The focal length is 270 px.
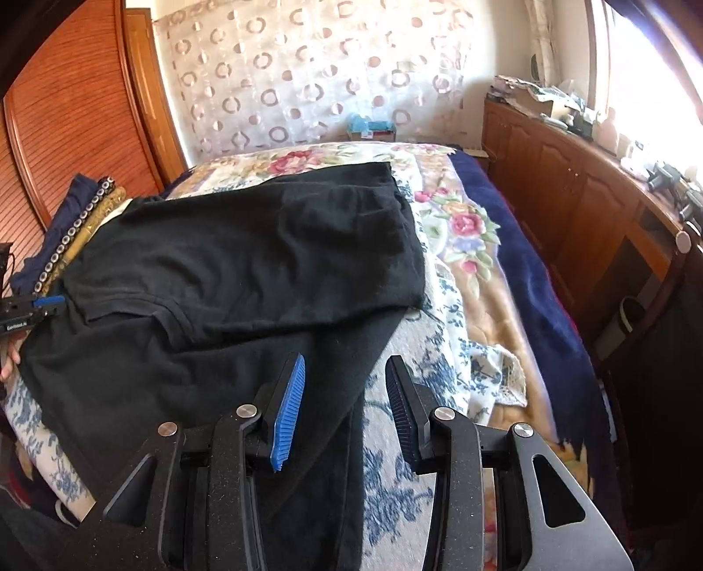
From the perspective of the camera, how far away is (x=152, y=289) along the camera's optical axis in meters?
0.233

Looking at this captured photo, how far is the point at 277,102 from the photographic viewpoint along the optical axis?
1639mm

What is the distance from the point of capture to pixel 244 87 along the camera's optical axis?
1.528 m

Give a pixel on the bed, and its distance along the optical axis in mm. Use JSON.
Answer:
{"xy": [475, 272], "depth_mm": 577}

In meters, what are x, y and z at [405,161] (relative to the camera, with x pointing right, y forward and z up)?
(0.266, 1.057, 0.559)

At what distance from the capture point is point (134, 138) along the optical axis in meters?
0.889

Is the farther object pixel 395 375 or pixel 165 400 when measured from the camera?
pixel 165 400

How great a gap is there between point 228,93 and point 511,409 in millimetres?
2411

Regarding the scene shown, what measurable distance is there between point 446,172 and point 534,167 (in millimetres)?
686

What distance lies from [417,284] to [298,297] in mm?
87

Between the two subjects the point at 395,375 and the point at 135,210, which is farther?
the point at 135,210

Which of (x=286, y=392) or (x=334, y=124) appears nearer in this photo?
(x=286, y=392)

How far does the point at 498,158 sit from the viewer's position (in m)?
1.513

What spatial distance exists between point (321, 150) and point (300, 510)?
1.375 meters

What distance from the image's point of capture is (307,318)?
0.578 ft

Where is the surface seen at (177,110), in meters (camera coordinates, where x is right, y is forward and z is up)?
(-1.409, 1.595, 1.537)

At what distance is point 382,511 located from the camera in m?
0.102

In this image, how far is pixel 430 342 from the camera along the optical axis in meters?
0.166
